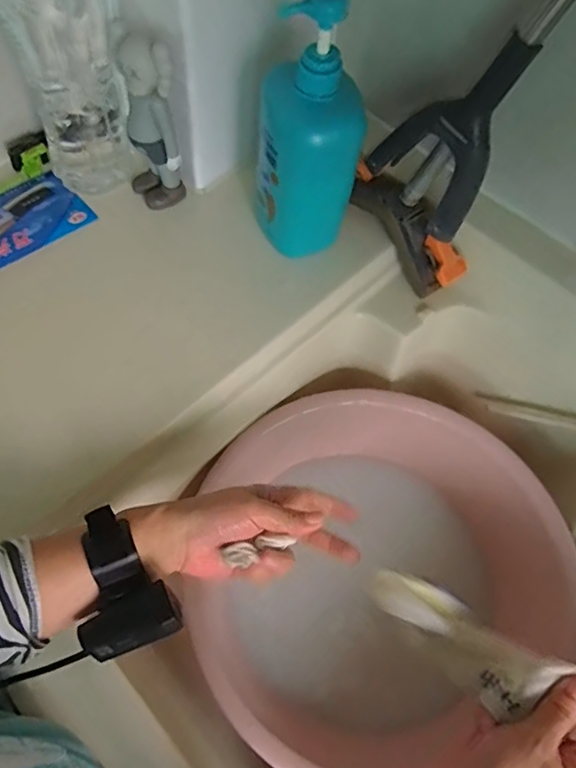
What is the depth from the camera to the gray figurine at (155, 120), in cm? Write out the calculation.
Edges: (140, 32), (159, 210)
Actual span across the view ~ 18.1 cm
Span in pixels = sqrt((159 - 140)**2 + (210 - 32)**2) = 179 px
Focal length ~ 550 px
Depth = focal length * actual span / span in pixels = 550 * 18.1 / 179 = 55.6 cm
